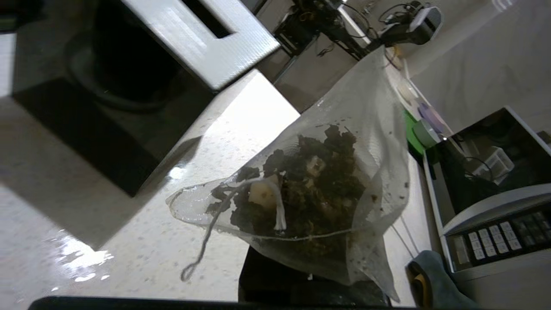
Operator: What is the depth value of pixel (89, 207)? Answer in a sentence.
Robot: Pixel (89, 207) is at a depth of 215 mm.
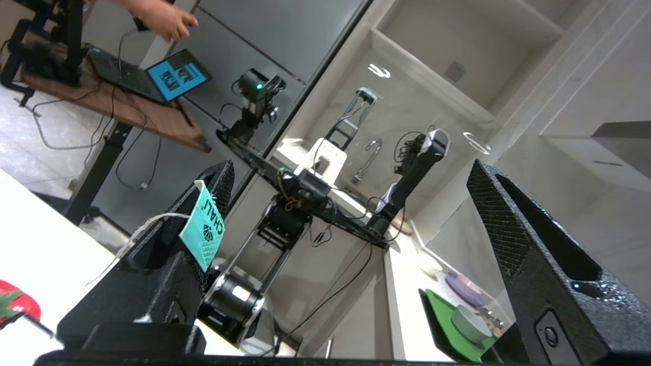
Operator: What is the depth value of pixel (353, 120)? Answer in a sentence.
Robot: Pixel (353, 120) is at a depth of 1362 mm.
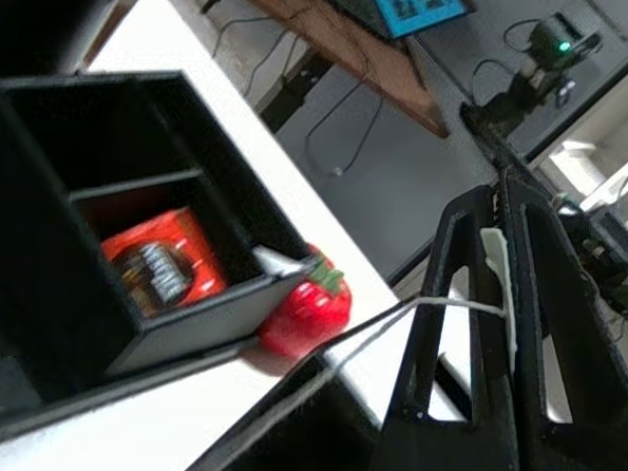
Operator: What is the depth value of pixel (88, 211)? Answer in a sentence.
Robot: Pixel (88, 211) is at a depth of 399 mm.
